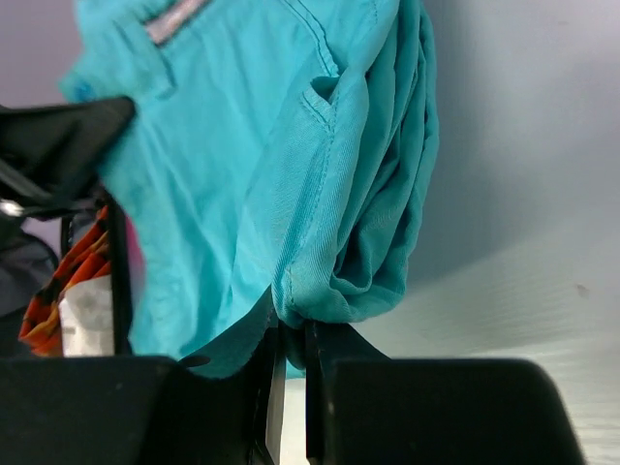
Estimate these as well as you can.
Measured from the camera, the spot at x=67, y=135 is 24.5 centimetres away.
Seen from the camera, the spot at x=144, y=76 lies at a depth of 25.4 centimetres.
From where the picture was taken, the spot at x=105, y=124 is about 24.9 centimetres away.
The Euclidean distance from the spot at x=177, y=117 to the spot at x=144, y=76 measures 3.6 centimetres.
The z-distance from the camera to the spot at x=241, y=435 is 6.4 centimetres.
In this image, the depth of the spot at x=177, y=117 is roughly 25.4 centimetres.
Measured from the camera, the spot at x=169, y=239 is 26.8 centimetres away.
